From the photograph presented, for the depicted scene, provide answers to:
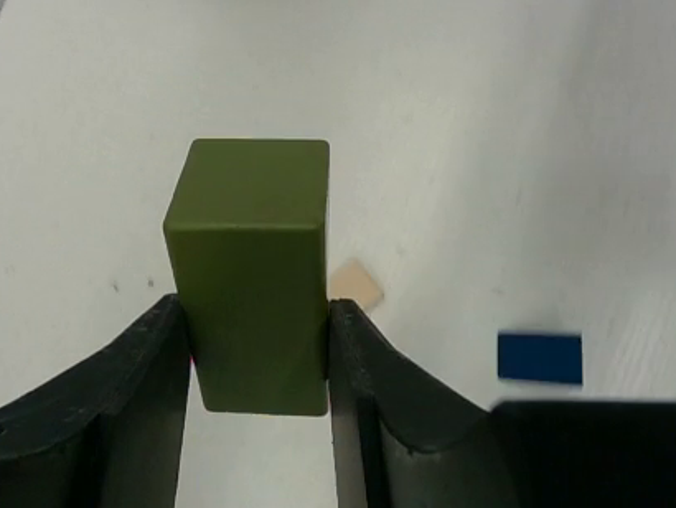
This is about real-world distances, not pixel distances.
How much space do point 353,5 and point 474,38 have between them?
87 millimetres

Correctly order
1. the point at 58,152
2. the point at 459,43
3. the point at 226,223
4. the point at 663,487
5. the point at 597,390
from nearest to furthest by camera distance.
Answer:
the point at 663,487
the point at 226,223
the point at 597,390
the point at 459,43
the point at 58,152

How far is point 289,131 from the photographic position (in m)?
0.45

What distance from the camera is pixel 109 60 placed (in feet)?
1.55

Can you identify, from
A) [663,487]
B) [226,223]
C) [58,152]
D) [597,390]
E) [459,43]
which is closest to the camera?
[663,487]

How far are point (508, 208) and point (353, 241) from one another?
101mm

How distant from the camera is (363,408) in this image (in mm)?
88

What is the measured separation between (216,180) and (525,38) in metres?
0.36

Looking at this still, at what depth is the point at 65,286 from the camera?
0.45 metres

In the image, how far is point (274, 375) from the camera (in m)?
0.14

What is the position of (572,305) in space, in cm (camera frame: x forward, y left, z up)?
(40.4, -14.3, -3.2)

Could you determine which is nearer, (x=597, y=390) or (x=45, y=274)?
(x=597, y=390)

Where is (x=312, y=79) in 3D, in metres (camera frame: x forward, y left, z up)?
(0.449, 0.018, 0.122)

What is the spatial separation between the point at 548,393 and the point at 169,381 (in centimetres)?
32.0

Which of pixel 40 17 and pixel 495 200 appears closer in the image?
pixel 495 200

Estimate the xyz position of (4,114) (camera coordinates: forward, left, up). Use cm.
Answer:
(48.0, 26.2, 10.9)

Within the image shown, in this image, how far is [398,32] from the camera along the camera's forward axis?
0.45 m

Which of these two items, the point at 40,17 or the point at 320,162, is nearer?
the point at 320,162

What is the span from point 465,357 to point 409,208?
101mm

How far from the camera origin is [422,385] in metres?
0.10

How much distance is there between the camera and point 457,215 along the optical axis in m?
0.42

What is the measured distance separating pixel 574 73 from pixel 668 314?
16.1 cm

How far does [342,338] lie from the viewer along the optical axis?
121 millimetres
